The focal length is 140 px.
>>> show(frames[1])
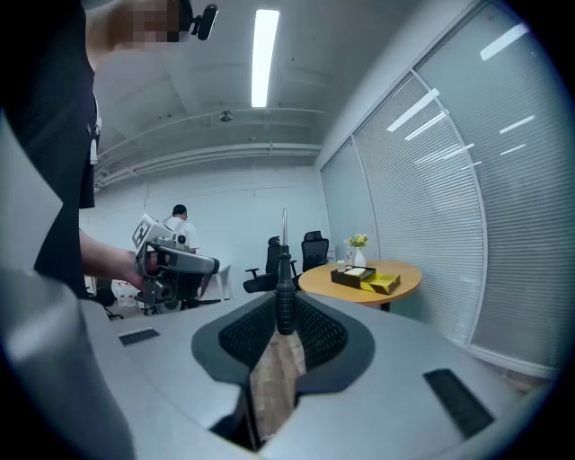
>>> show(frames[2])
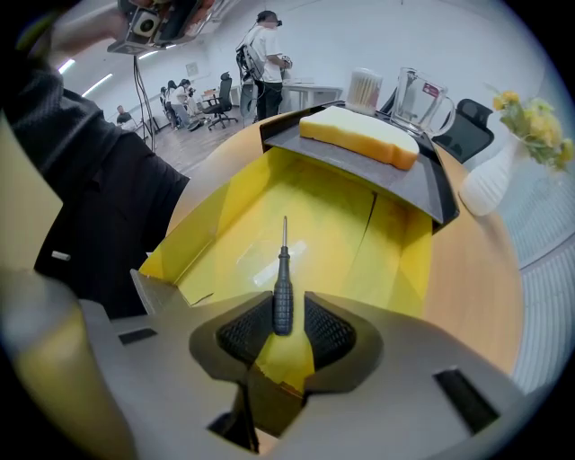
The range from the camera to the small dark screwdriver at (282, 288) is 0.1 m.
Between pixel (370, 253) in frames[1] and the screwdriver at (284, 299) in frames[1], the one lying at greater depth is pixel (370, 253) in frames[1].
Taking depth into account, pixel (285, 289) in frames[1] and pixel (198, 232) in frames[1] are 2.8 m apart.
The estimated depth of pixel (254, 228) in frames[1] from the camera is 2.5 m.
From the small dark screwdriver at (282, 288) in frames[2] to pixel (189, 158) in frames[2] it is 2.4 m.
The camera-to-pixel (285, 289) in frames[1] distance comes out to 0.1 m.
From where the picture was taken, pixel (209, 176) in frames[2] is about 0.2 m away.
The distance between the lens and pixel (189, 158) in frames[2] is 1.7 m.
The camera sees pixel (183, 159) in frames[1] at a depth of 2.0 m.
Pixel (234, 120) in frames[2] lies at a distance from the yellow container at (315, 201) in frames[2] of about 3.4 m.
